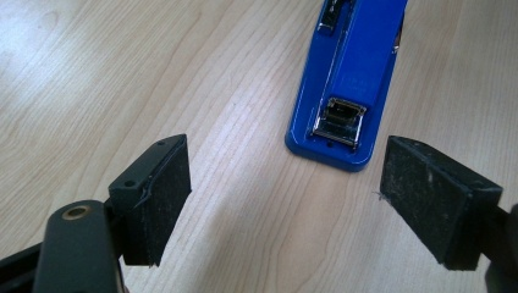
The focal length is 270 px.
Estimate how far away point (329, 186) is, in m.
0.149
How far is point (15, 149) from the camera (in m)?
0.151
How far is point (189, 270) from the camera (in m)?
0.132
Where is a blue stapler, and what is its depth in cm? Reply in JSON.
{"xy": [351, 67], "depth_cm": 13.0}
